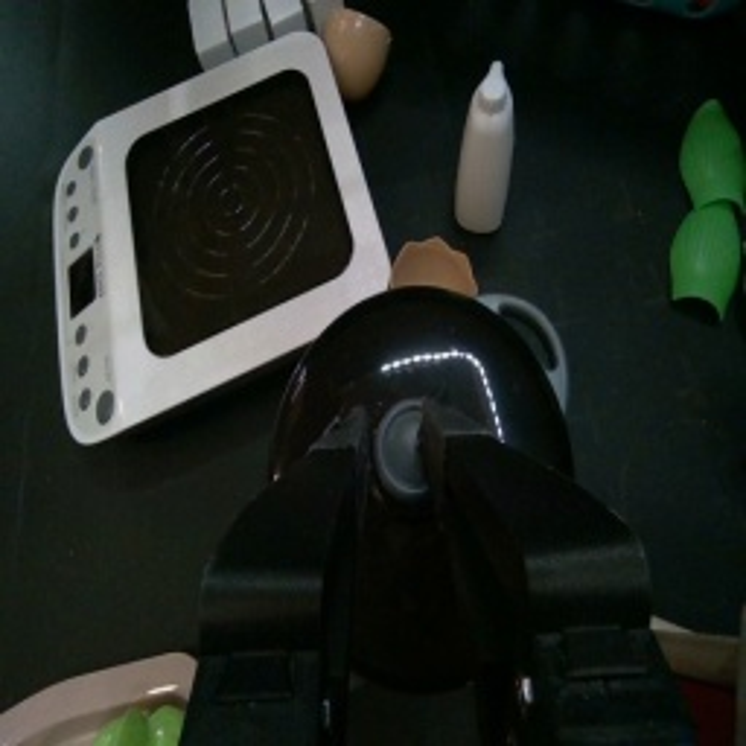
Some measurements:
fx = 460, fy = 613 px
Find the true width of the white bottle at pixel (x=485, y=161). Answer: About 2.5 cm
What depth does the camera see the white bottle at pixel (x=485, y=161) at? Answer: About 23.2 cm
